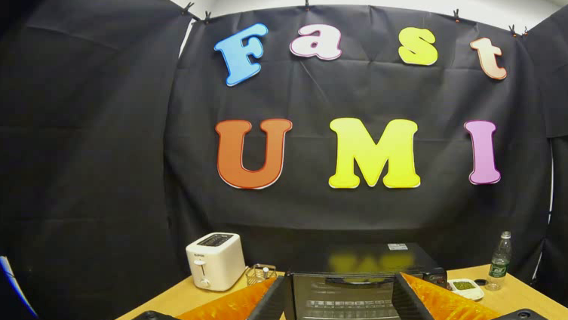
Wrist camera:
[INFO] distance camera to the spot at (173, 74): 89.1cm
[INFO] measured depth of the spot at (452, 166): 69.0cm
[INFO] the spot at (190, 30) z distance from camera: 98.7cm
